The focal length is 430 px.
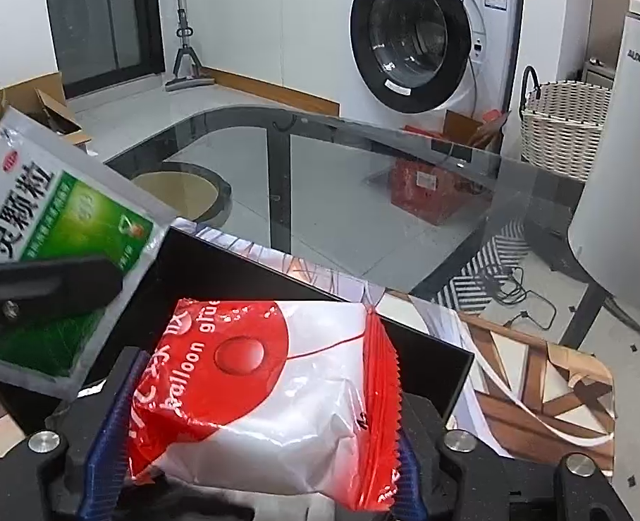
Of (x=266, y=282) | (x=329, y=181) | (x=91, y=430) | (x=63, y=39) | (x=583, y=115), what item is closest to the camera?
(x=91, y=430)

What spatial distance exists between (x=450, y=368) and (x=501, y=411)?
0.089 metres

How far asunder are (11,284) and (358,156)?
1.611 feet

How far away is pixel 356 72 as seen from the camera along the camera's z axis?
4.877ft

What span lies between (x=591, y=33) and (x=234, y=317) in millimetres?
1721

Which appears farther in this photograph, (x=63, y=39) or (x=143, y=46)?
(x=143, y=46)

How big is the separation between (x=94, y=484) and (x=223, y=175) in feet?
1.832

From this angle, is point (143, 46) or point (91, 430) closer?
point (91, 430)

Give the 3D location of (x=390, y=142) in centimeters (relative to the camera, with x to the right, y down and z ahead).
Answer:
(8.7, -14.0, 50.7)

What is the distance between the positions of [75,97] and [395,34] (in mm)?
1641

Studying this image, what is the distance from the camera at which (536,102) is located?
0.951 meters

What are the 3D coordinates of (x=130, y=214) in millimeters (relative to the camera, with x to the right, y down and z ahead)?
(-62, -15, 132)

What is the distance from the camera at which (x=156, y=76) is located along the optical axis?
2.161 meters

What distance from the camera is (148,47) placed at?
2.044 metres

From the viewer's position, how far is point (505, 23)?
101.6cm

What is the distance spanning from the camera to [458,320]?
270mm

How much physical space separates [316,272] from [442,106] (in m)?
1.106

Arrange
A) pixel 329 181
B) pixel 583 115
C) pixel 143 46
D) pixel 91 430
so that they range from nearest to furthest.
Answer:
pixel 91 430 → pixel 329 181 → pixel 583 115 → pixel 143 46

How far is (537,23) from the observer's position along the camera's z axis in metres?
0.969

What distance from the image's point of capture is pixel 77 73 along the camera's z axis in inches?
72.41

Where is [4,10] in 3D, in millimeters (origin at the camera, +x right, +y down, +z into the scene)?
(-997, -833, 953)

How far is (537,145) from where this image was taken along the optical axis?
902mm

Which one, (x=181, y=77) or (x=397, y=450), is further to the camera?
(x=181, y=77)
